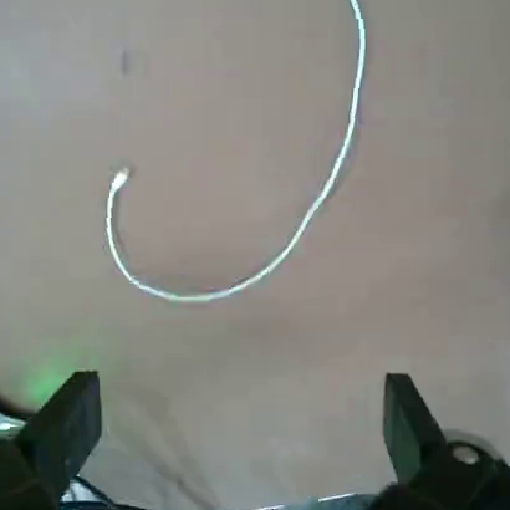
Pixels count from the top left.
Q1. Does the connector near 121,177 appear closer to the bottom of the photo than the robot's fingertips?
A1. no

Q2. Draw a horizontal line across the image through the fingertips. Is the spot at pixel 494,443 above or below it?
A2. below

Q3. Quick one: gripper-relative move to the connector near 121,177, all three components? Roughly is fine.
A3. left 5 inches, up 2 inches, forward 12 inches

